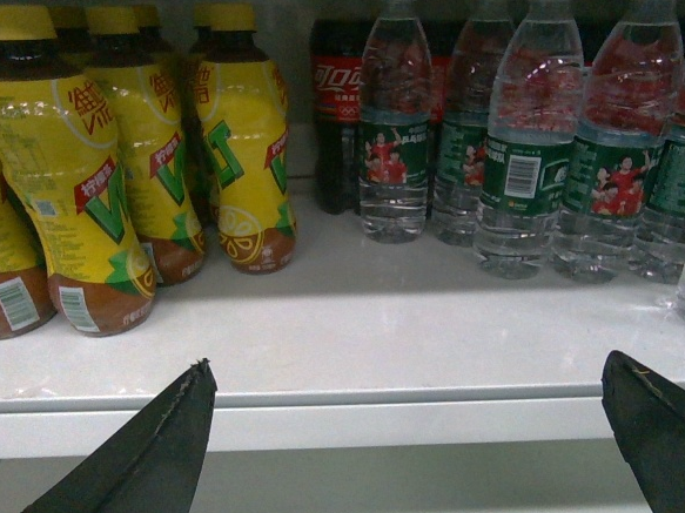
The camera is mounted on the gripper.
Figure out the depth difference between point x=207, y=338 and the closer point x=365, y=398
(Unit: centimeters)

4.9 cm

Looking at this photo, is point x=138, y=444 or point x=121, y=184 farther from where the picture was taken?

Point x=121, y=184

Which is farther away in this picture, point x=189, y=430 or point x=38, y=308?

Point x=38, y=308

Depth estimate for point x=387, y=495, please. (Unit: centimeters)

48.4 cm

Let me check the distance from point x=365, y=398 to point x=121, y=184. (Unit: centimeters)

20.7 cm

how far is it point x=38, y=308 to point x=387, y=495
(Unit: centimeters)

37.2 cm

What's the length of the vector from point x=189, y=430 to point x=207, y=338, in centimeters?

25.5 cm

